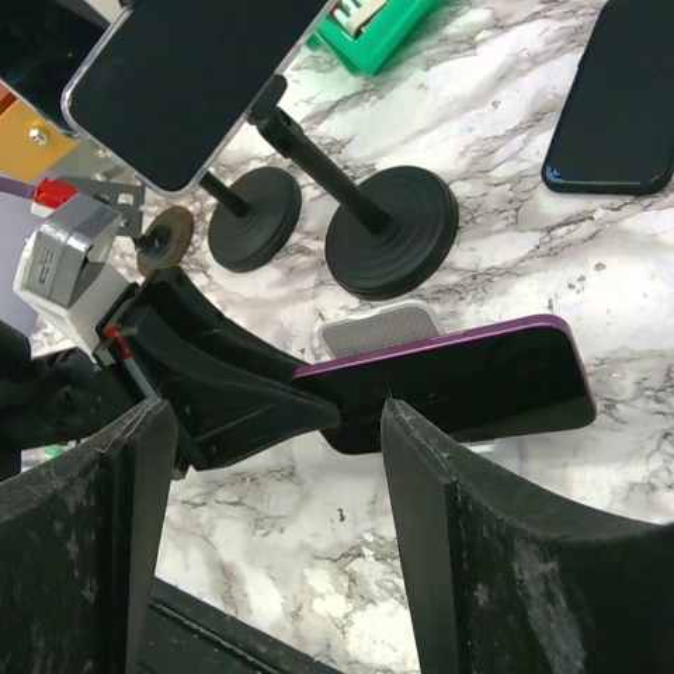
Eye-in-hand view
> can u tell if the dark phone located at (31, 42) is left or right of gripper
Left
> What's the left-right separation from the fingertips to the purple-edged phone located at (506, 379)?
10.5 cm right
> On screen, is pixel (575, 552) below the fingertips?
Yes
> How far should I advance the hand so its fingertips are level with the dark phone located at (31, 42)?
25.8 cm
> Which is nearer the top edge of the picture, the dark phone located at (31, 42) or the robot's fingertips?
The dark phone located at (31, 42)
